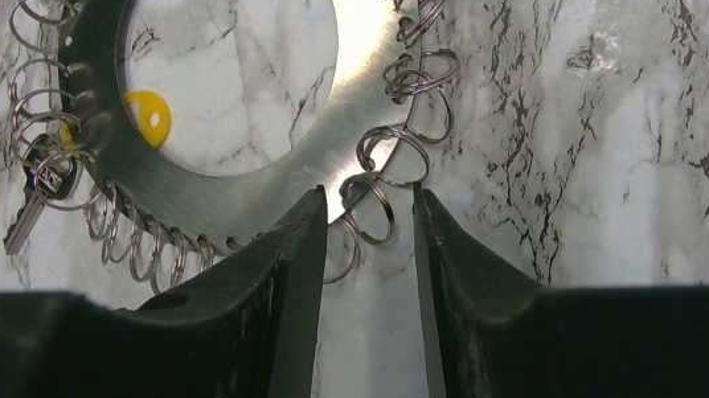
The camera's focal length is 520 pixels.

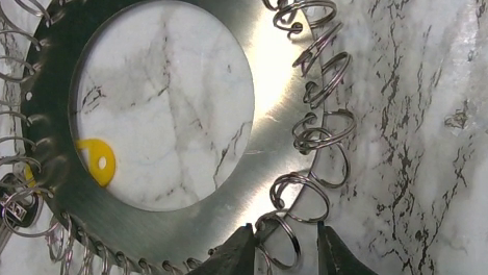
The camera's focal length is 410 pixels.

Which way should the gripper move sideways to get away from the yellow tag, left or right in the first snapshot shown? Right
